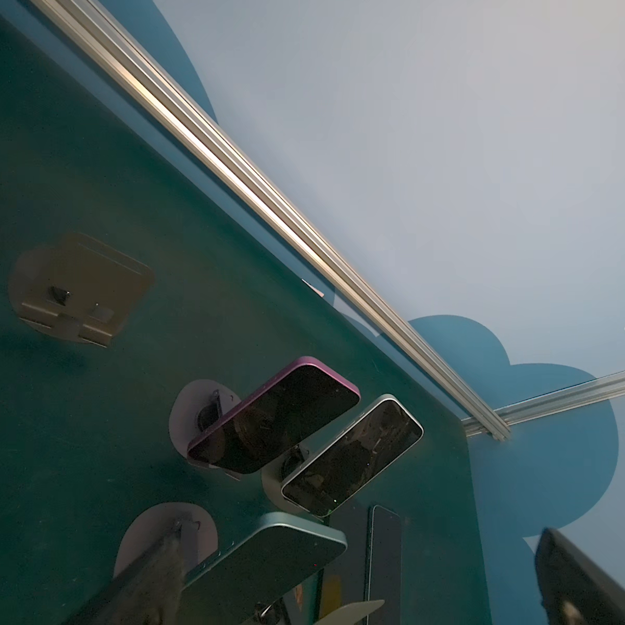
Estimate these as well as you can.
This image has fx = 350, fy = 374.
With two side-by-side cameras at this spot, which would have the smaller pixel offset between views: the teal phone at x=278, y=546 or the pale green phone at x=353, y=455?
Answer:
the pale green phone
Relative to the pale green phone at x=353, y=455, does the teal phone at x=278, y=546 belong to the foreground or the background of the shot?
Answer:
the foreground
